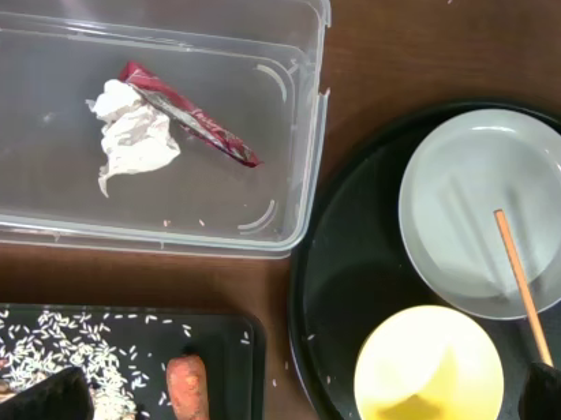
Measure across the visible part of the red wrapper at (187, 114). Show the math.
Physical size: about 13.0 cm
Opposite edges: (125, 69), (255, 165)
Apparent size = sqrt((255 - 125)^2 + (165 - 69)^2) = 162 px
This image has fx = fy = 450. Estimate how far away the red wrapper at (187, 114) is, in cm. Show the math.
Distance = focal length * physical size / apparent size = 450 * 13.0 / 162 = 36.1 cm
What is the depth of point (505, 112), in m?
0.398
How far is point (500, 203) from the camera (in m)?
0.409
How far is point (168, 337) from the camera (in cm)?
36.4
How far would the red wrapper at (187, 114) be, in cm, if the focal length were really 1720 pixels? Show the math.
Distance = focal length * physical size / apparent size = 1720 * 13.0 / 162 = 138.0 cm
